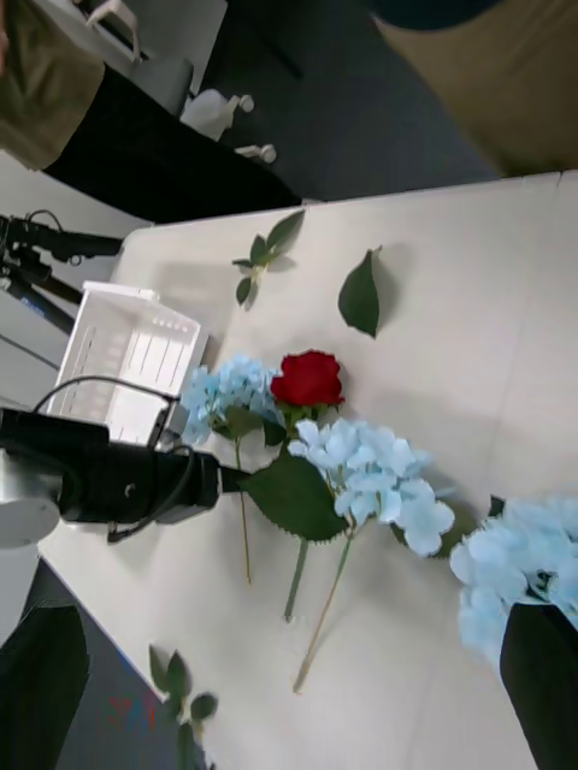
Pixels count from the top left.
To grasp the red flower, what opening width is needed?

~7.6 centimetres.

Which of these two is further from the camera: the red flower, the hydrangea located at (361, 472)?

The red flower.

